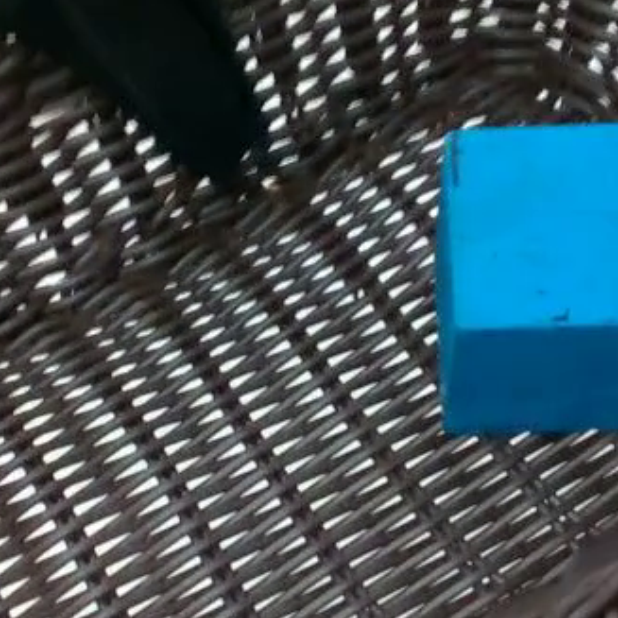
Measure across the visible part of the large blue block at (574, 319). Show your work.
Real size: about 6.3 cm
Edge pixels: (567, 126), (578, 430)
Size in the image = sqrt((578 - 567)^2 + (430 - 126)^2) = 304 px
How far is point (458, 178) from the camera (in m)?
0.225
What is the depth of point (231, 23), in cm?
28.9
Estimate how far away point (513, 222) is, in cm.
21.7
